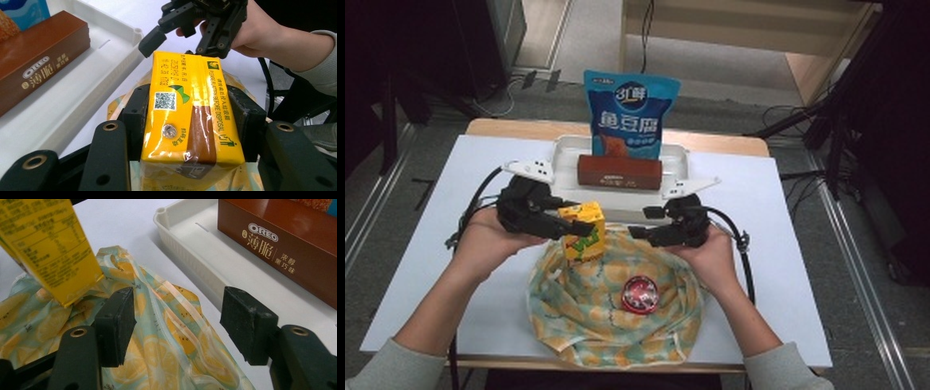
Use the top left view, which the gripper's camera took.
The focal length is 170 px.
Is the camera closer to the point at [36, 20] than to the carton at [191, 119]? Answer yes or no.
no
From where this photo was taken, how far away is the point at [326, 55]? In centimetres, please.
about 28.0cm
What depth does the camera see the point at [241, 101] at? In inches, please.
about 3.3in
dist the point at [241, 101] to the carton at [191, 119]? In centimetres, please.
about 2.6cm
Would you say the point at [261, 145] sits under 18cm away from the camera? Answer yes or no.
yes
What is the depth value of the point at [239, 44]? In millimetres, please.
about 224mm
